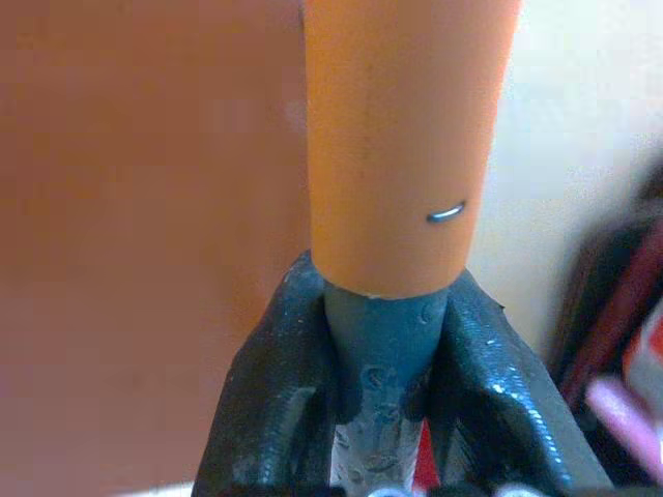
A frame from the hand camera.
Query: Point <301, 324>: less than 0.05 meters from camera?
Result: no
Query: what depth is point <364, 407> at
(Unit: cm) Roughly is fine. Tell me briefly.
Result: Relative to the camera, point <364, 407> sits at a depth of 7 centimeters.
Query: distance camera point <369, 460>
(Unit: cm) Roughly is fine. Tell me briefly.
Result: Point <369, 460> lies at roughly 8 centimeters from the camera.
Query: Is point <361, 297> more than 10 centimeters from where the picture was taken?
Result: no
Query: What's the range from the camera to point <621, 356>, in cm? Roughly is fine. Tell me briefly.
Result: Seen from the camera, point <621, 356> lies at a depth of 80 centimeters.
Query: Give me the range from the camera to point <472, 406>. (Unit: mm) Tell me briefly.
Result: The range from the camera to point <472, 406> is 61 millimeters.
